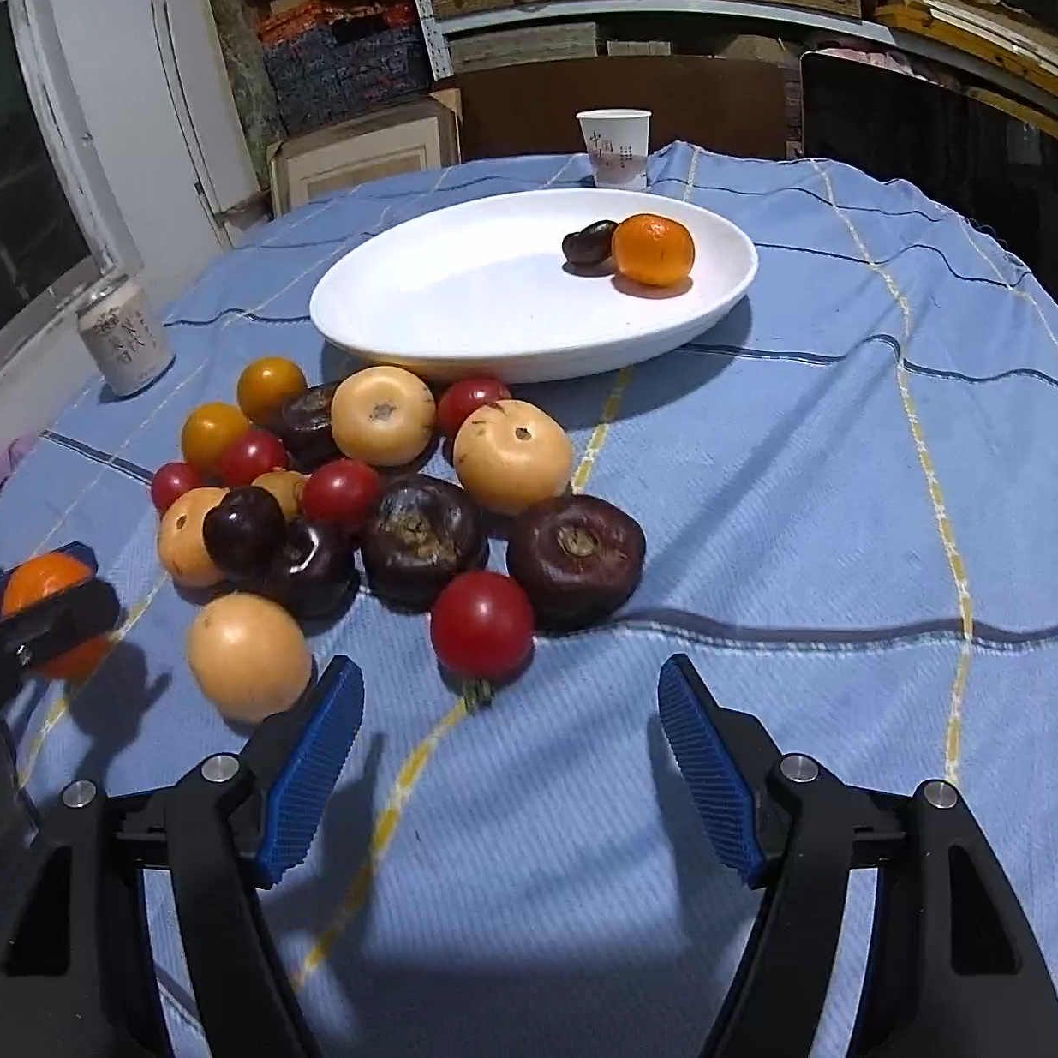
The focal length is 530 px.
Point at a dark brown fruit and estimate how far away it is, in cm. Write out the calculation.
Position in the image: (574, 552)
Edge pixels: (544, 499), (611, 612)
Size in pixels = √((611 - 544)² + (612 - 499)²) = 131 px
Physical size ≈ 4.1 cm
Distance from the camera = focal length × physical size / size in pixels = 530 × 4.1 / 131 = 16.6 cm
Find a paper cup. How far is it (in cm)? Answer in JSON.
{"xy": [617, 131], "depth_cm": 38.5}
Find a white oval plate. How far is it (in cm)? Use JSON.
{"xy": [459, 289], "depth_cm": 30.6}
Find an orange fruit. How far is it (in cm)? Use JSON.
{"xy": [654, 251], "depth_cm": 24.7}
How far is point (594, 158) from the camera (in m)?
0.422
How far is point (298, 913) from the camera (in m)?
0.108
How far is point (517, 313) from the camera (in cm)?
27.4
